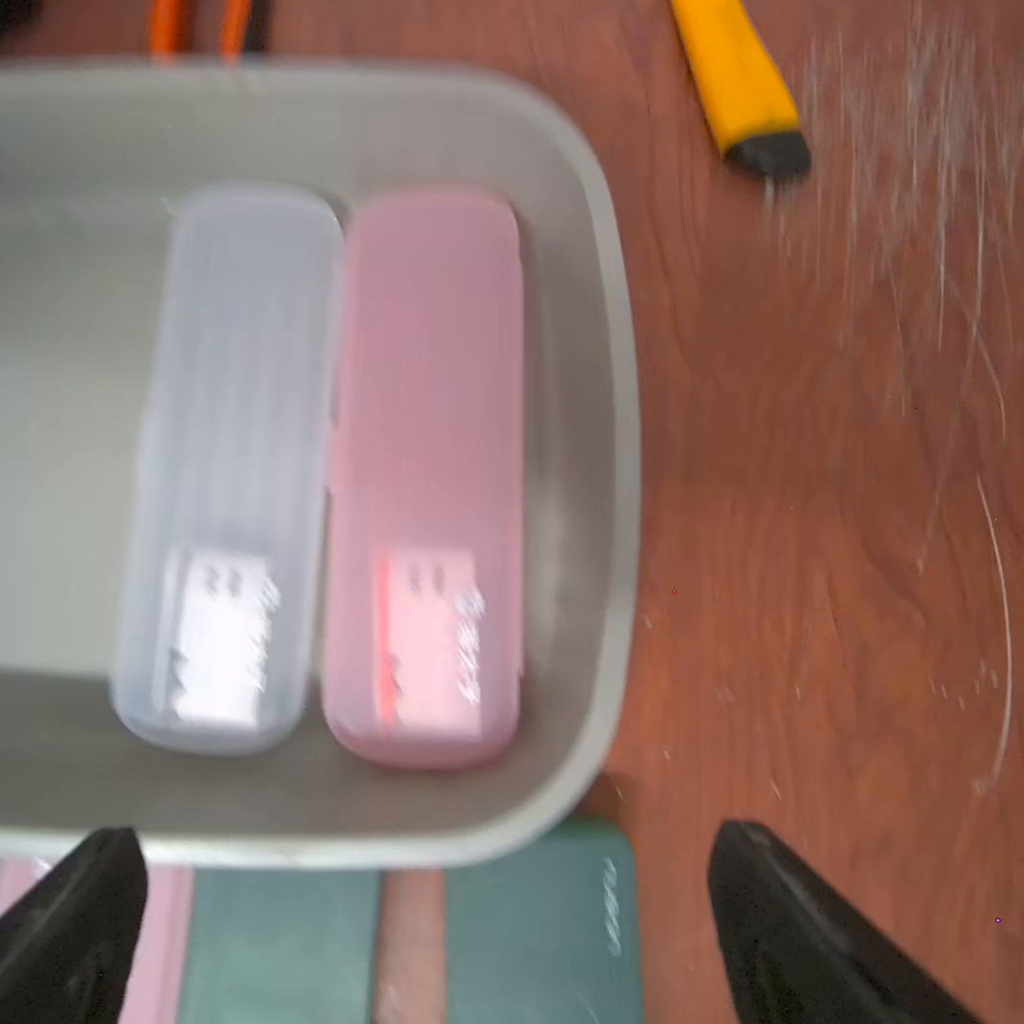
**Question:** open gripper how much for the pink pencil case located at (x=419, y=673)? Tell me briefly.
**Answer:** Roughly 2.8 inches.

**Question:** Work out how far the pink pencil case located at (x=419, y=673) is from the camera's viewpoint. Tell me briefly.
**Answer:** 9.1 inches, roughly.

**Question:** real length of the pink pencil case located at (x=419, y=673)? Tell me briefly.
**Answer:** I'd put the pink pencil case located at (x=419, y=673) at 8.1 inches.

